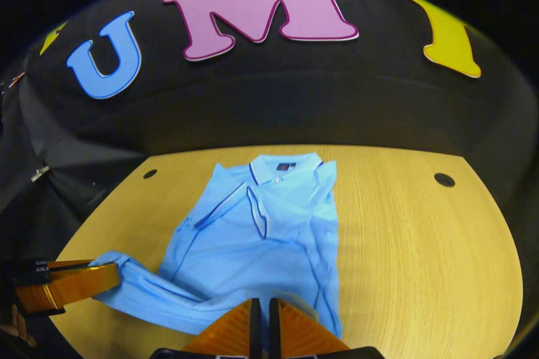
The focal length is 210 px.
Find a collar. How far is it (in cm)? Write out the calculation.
Position in the image: (309, 161)
Opposite edges: (251, 171), (318, 156)
Size in pixels = √((318 − 251)² + (171 − 156)²) = 69 px
Physical size ≈ 15.6 cm
Depth = focal length × physical size ÷ size in pixels = 210 × 15.6 ÷ 69 = 47.5 cm
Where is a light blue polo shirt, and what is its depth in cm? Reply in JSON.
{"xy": [253, 243], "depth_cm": 30.7}
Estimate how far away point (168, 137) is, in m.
0.586
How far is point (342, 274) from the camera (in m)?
0.243
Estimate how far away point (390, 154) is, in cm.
41.7
